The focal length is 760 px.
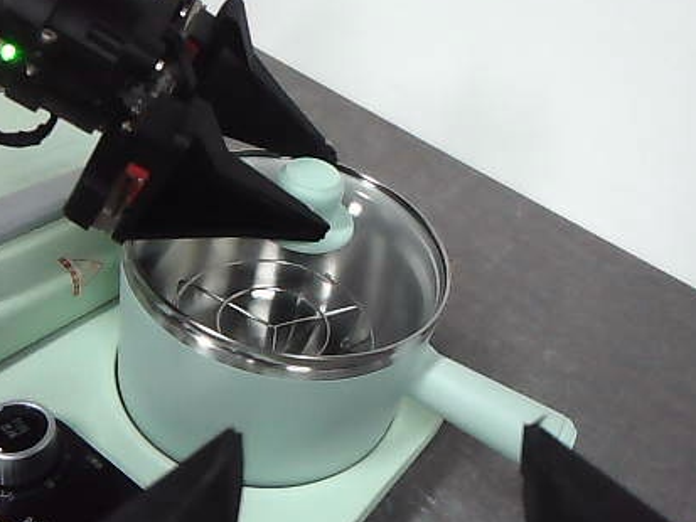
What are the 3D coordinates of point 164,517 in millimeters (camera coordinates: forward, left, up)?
(92, 22, -31)

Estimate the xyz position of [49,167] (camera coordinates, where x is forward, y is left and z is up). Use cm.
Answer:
(46.8, 17.9, 5.6)

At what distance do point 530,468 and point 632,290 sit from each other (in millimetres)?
604

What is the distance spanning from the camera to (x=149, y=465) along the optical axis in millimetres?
364

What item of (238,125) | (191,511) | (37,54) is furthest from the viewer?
(238,125)

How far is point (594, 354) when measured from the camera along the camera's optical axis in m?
0.591

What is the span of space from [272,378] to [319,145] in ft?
0.396

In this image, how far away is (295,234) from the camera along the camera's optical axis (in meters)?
0.312

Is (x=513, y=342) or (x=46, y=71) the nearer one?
(x=46, y=71)

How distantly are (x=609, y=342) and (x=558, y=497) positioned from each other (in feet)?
1.779

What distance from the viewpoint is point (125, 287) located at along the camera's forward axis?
0.346 metres

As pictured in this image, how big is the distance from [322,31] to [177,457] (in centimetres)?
56.0

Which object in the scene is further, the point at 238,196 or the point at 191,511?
the point at 238,196

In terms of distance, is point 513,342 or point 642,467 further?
point 513,342

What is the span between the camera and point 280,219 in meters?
0.305

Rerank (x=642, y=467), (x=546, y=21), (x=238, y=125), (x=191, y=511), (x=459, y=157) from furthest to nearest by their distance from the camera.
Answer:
(x=459, y=157), (x=546, y=21), (x=642, y=467), (x=238, y=125), (x=191, y=511)

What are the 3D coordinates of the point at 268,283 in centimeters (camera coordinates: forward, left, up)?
(42.6, 4.4, -1.3)

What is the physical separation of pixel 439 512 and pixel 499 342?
16.8cm

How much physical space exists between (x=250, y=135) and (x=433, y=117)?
448mm

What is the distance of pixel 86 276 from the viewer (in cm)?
41.0

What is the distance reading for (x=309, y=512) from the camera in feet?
1.191

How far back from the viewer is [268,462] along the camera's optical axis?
35.4 cm

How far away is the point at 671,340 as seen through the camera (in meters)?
0.628
